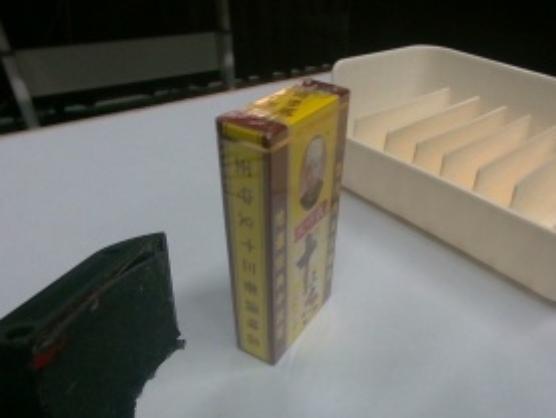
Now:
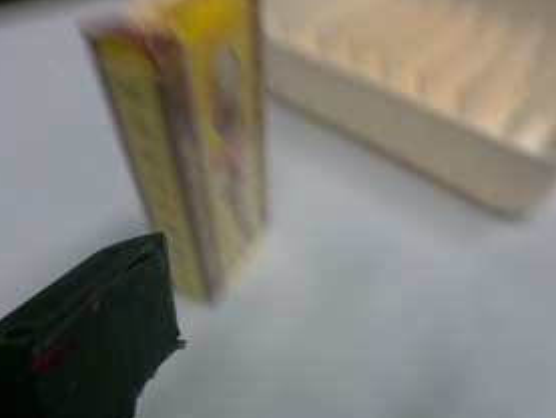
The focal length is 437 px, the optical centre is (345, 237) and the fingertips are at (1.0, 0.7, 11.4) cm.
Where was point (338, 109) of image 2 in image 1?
[401, 201]
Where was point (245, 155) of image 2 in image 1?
[321, 230]
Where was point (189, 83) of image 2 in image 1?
[288, 161]
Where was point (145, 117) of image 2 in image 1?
[249, 185]
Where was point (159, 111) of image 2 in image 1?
[262, 181]
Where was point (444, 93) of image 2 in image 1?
[501, 194]
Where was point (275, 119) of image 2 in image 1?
[343, 207]
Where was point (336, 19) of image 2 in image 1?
[404, 127]
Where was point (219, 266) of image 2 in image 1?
[287, 331]
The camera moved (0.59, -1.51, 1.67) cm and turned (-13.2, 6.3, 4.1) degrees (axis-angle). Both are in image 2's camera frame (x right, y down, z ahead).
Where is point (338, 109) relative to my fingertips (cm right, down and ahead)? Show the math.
Match in image 1: (401, 201)
Lens distortion: small
With the camera's turn undone = (401, 201) rotated by (13.2, -6.3, -4.1) degrees = (347, 94)
Disparity in y = 94 − 109 = -15 px
Pixels from centre = 94 − 237 = -143 px
Depth = (focal length × move down − pixels from centre × move ahead) / disparity = (437 × (-1.51) − (-143) × 1.67) / (-15) = (-659.87 − (-238.81)) / (-15) = -421.06 / (-15) = 28.1 cm
Right of the camera = (x − centre x) × depth / focal length = (338 − 345) × 28.1 / 437 = -0.5 cm
Down from the camera = (y − centre y) × depth / focal length = (109 − 237) × 28.1 / 437 = -8.2 cm
Offset = (right, down, depth) − fingertips = (-0.5, -8.2, 28.1) − (1.0, 0.7, 11.4) = (-1.5, -8.9, 16.7) cm
Between the fingers? no
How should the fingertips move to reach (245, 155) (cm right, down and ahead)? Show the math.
Match in image 1: (321, 230)
Lens distortion: small
With the camera's turn undone = (321, 230) rotated by (13.2, -6.3, -4.1) degrees = (266, 130)
Disparity in y = 130 − 155 = -25 px
Pixels from centre = 130 − 237 = -107 px
Depth = (focal length × move down − pixels from centre × move ahead) / disparity = (437 × (-1.51) − (-107) × 1.67) / (-25) = (-659.87 − (-178.69)) / (-25) = -481.18 / (-25) = 19.2 cm
Right of the camera = (x − centre x) × depth / focal length = (245 − 345) × 19.2 / 437 = -4.4 cm
Down from the camera = (y − centre y) × depth / focal length = (155 − 237) × 19.2 / 437 = -3.6 cm
Offset = (right, down, depth) − fingertips = (-4.4, -3.6, 19.2) − (1.0, 0.7, 11.4) = (-5.4, -4.3, 7.8) cm
Between the fingers? no
